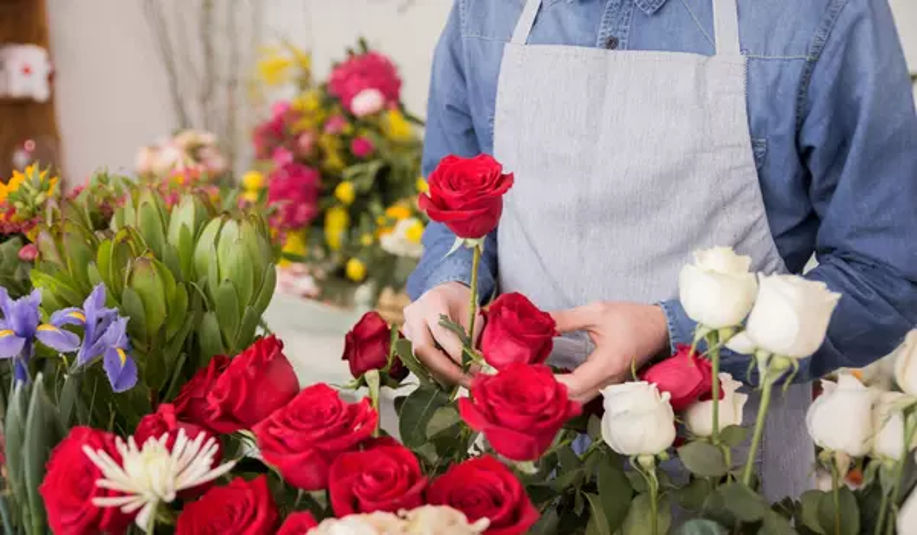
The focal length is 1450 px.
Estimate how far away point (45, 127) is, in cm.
364.2
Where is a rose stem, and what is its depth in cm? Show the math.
Position in the image: (473, 301)
Opposite edges: (466, 372), (477, 243)
Span in pixels = √((477 − 466)² + (372 − 243)²) = 129 px
Physical span ≈ 8.5 cm
Distance = focal length × physical span / span in pixels = 1450 × 8.5 / 129 = 95.5 cm
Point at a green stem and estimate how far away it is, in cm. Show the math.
Position in the image: (758, 431)
Opposite edges: (746, 485), (769, 378)
Span in pixels = √((769 − 746)² + (485 − 378)²) = 109 px
Physical span ≈ 6.7 cm
Distance = focal length × physical span / span in pixels = 1450 × 6.7 / 109 = 89.1 cm
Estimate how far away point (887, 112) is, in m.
1.24
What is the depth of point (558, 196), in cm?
137.1
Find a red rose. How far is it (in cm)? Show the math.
Position in the image: (314, 434)
Opposite edges: (266, 460), (369, 402)
Span in pixels = √((369 − 266)² + (460 − 402)²) = 118 px
Physical span ≈ 6.9 cm
Distance = focal length × physical span / span in pixels = 1450 × 6.9 / 118 = 84.8 cm
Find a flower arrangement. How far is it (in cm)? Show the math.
Position in the image: (340, 176)
Opposite edges: (306, 54), (349, 295)
Span in pixels = √((349 − 306)² + (295 − 54)²) = 245 px
Physical span ≈ 46.4 cm
Distance = focal length × physical span / span in pixels = 1450 × 46.4 / 245 = 274.6 cm
